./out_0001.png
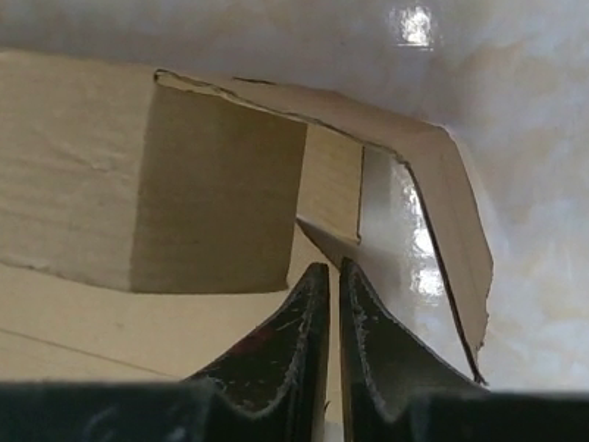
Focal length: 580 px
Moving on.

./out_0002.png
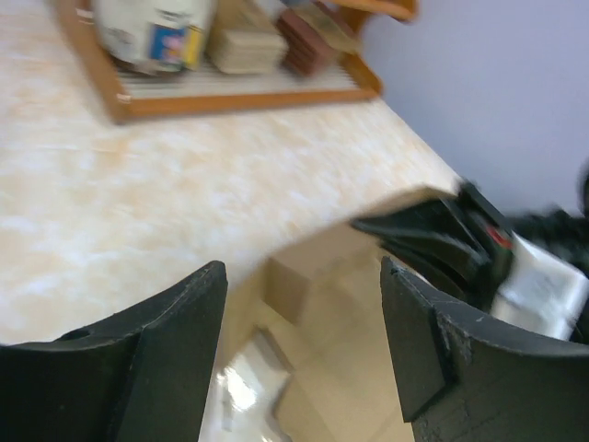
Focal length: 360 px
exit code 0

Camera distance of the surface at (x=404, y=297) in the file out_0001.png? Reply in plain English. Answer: Along the camera's viewing axis, the surface at (x=404, y=297) in the file out_0001.png is 21.9cm out.
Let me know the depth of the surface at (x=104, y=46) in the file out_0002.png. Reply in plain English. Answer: Along the camera's viewing axis, the surface at (x=104, y=46) in the file out_0002.png is 39.1cm out.
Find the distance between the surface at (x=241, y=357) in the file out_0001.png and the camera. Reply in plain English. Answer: The surface at (x=241, y=357) in the file out_0001.png appears at a camera distance of 8.6cm.
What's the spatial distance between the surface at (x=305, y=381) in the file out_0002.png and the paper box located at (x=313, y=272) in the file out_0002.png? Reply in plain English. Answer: The 3D distance between the surface at (x=305, y=381) in the file out_0002.png and the paper box located at (x=313, y=272) in the file out_0002.png comes to 13.1cm.
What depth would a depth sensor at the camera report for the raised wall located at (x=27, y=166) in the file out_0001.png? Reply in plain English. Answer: The camera is separated from the raised wall located at (x=27, y=166) in the file out_0001.png by 13.7cm.
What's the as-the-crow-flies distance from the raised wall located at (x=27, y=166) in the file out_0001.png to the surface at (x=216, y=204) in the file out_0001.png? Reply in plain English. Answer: The 3D distance between the raised wall located at (x=27, y=166) in the file out_0001.png and the surface at (x=216, y=204) in the file out_0001.png comes to 4.4cm.
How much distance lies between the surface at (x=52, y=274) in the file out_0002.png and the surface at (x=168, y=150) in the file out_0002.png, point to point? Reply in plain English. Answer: The vector from the surface at (x=52, y=274) in the file out_0002.png to the surface at (x=168, y=150) in the file out_0002.png has a length of 17.7cm.
